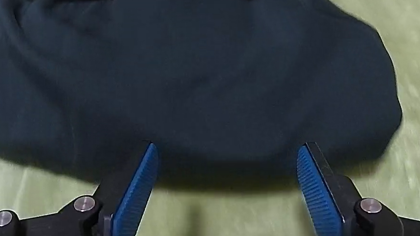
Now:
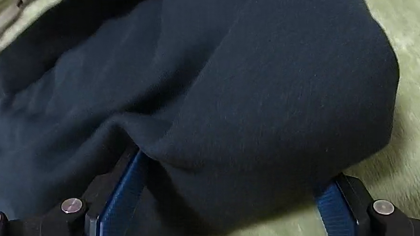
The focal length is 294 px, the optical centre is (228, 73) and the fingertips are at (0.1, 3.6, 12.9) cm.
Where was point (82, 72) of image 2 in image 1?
[152, 20]
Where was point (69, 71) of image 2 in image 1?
[132, 11]
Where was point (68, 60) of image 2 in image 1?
[131, 0]
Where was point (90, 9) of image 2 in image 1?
out of view
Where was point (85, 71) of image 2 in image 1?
[156, 21]
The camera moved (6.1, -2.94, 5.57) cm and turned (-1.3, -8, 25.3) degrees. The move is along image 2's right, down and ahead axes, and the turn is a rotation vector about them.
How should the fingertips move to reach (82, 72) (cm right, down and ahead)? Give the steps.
In image 1: (152, 20)
Lens distortion: too large to triangulate
Depth by eye: about 20.7 cm
Right of the camera: about -11.2 cm
Down from the camera: about -0.1 cm
From the fingertips = (right, down, depth) - fingertips = (-11.2, -0.1, 20.7) - (0.1, 3.6, 12.9) = (-11.3, -3.7, 7.8) cm
Between the fingers? no
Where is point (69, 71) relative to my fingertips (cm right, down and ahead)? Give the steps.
In image 1: (132, 11)
Lens distortion: too large to triangulate
Depth by eye: about 21.9 cm
Right of the camera: about -13.2 cm
Down from the camera: about -0.2 cm
From the fingertips = (right, down, depth) - fingertips = (-13.2, -0.2, 21.9) - (0.1, 3.6, 12.9) = (-13.3, -3.8, 9.0) cm
Between the fingers? no
